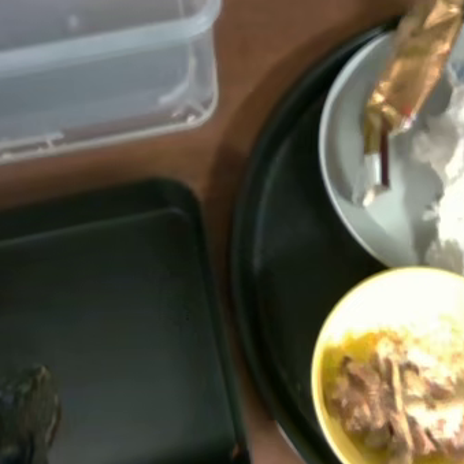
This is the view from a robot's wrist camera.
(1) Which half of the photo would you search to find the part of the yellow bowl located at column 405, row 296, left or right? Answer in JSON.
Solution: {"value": "right"}
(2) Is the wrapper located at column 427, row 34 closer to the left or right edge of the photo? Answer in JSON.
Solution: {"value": "right"}
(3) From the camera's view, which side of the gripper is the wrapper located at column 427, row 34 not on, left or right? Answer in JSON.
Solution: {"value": "left"}
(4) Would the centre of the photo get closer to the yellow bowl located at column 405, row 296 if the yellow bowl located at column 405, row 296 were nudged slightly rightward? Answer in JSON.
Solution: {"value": "no"}
